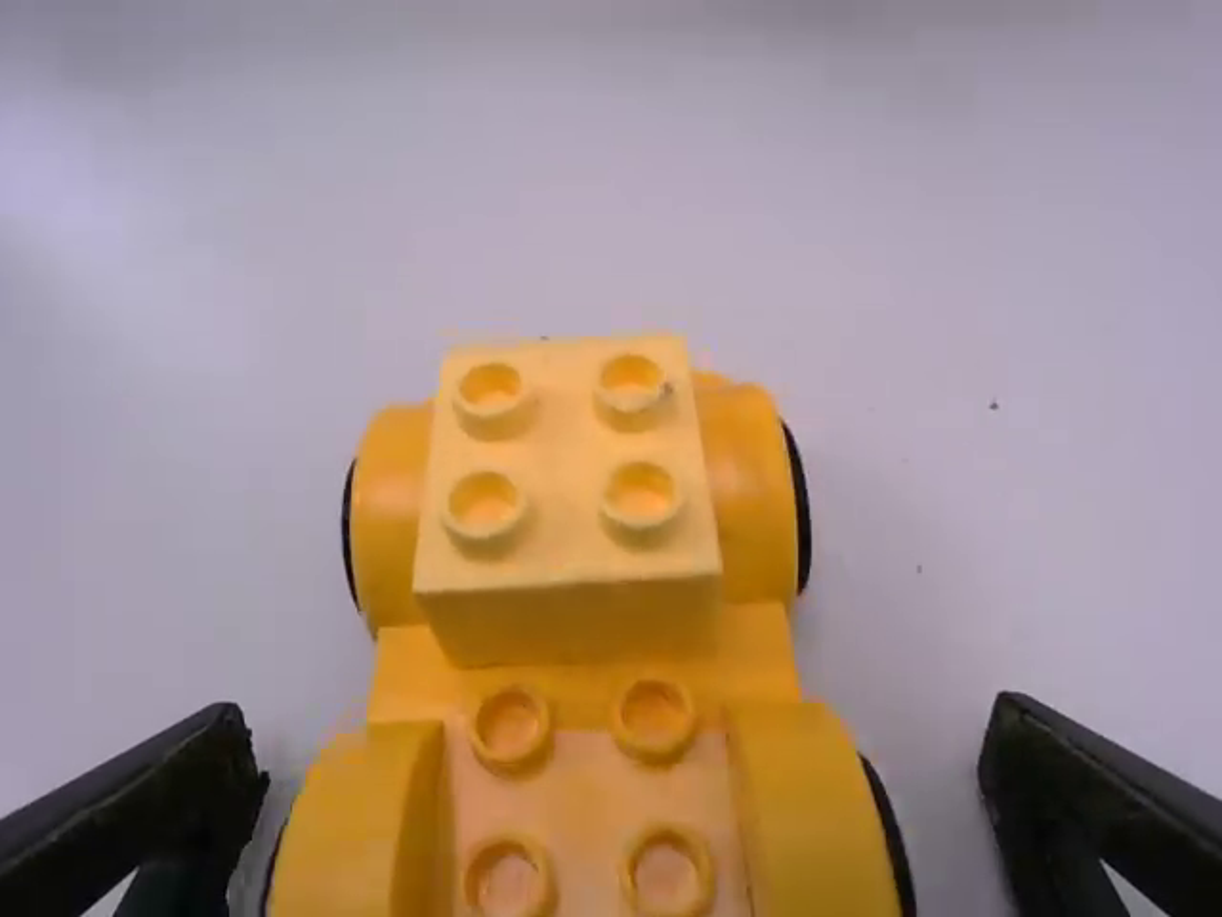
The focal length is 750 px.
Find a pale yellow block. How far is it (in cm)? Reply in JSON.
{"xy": [367, 841], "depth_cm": 7.0}
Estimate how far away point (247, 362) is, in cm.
15.7
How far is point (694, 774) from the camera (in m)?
0.08
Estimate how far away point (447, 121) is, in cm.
21.4
